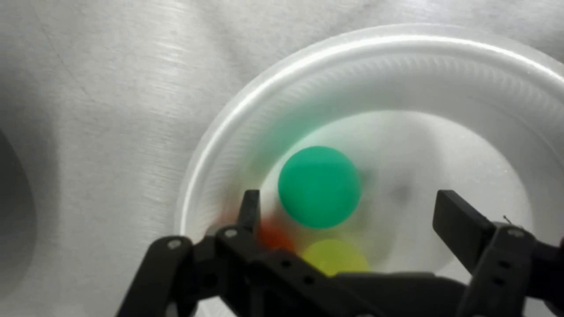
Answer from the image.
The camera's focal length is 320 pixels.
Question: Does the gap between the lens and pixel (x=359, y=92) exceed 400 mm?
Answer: nope

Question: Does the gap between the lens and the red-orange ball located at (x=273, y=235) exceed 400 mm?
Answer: nope

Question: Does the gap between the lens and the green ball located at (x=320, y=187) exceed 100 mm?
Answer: yep

